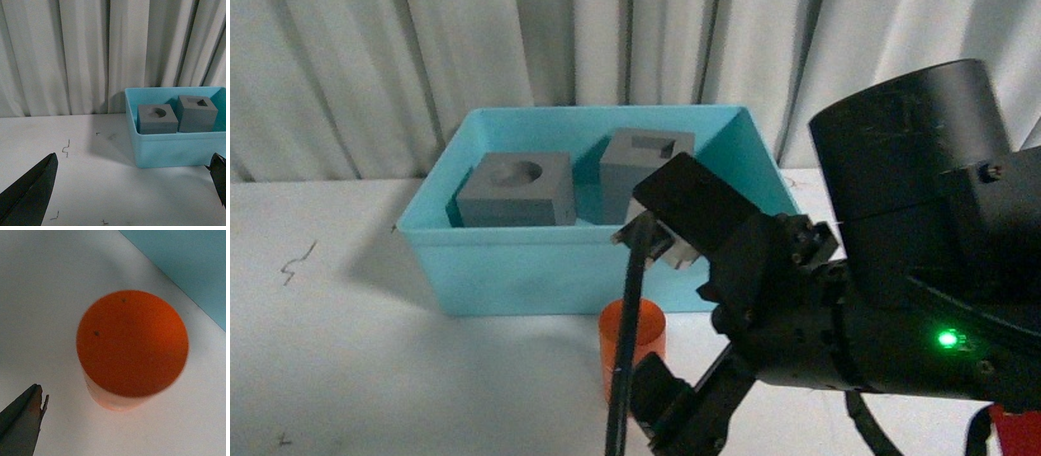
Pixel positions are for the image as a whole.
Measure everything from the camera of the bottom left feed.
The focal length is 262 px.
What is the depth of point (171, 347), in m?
0.10
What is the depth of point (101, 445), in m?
0.17
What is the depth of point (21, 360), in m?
0.18
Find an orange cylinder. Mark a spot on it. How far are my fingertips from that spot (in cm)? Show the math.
Where the fingertips would meet: at (136, 386), depth ≈ 10.0 cm
Orange cylinder: at (132, 343), depth ≈ 10.3 cm
Ahead = object depth − fingertip depth = 10.3 − 10.0 = 0.3 cm
Right of the fingertips ≈ -0.1 cm
Down from the fingertips ≈ -1.7 cm
Total distance = √(ahead² + right² + down²) = √(0.3² + (-0.1)² + (-1.7)²) = 1.7 cm
